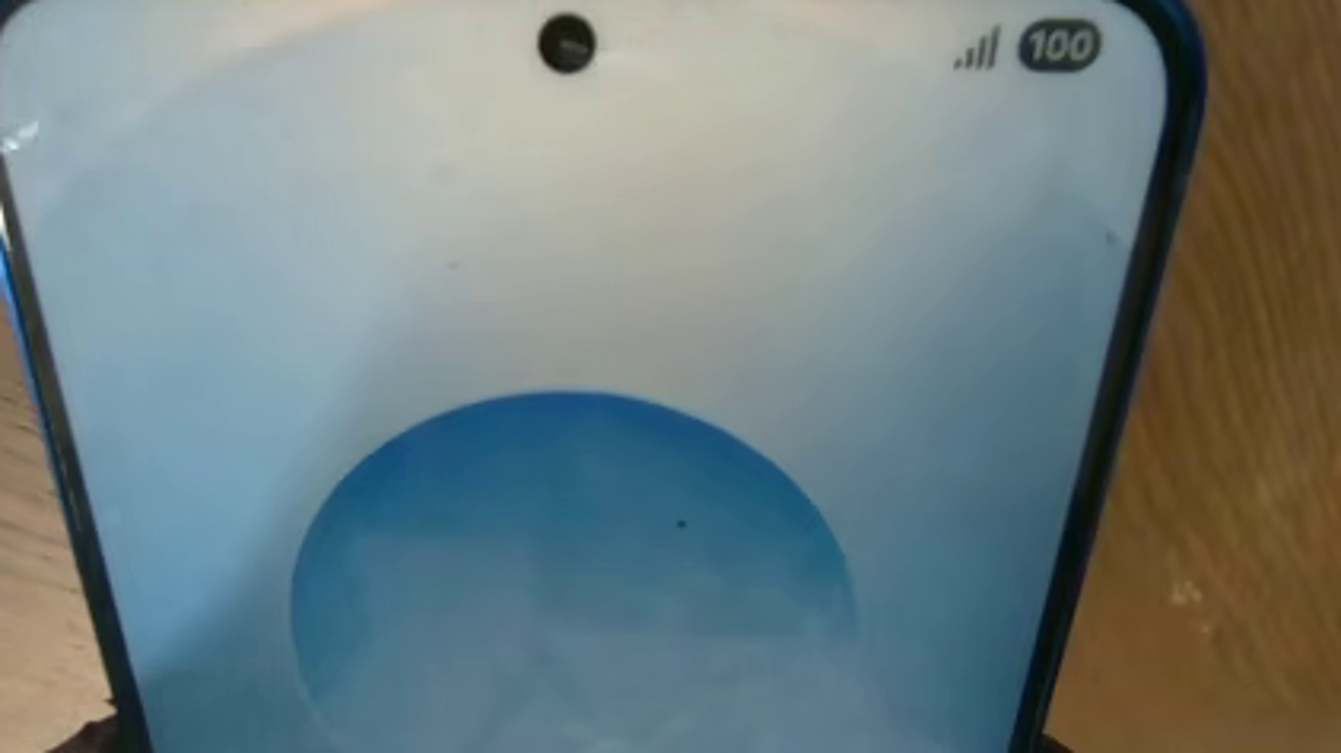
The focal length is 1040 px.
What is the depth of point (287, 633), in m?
0.080
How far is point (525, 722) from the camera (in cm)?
8.4
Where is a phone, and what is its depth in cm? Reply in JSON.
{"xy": [579, 274], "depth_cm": 6.6}
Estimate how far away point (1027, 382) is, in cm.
6.8
